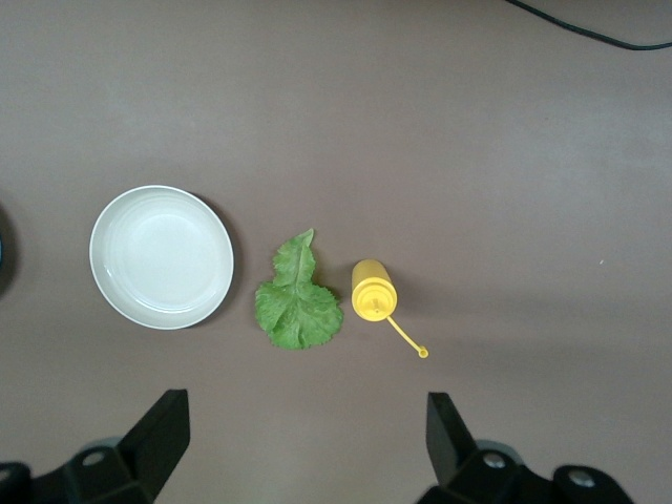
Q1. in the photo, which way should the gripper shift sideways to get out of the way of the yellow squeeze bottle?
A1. Left

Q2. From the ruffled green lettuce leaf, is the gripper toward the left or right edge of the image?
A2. Right

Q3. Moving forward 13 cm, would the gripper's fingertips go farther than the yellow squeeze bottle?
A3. No

